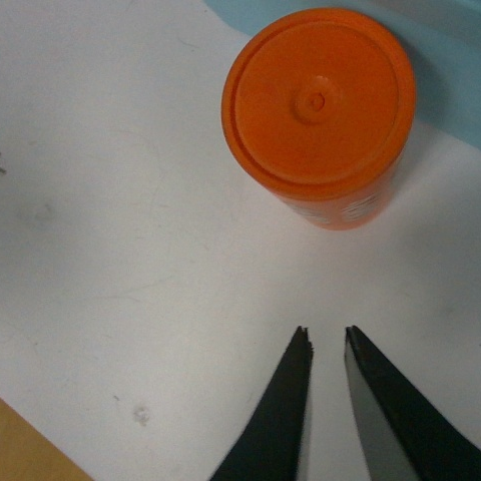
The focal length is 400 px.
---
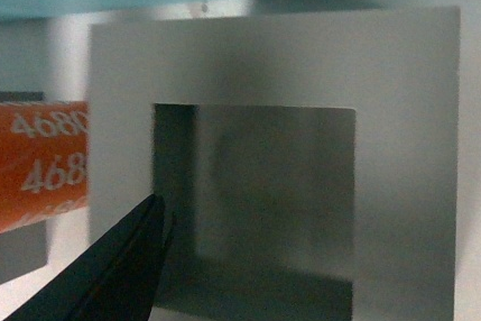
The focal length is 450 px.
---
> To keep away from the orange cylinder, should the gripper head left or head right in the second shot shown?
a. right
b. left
a. right
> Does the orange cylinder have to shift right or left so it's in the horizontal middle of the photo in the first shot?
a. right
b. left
b. left
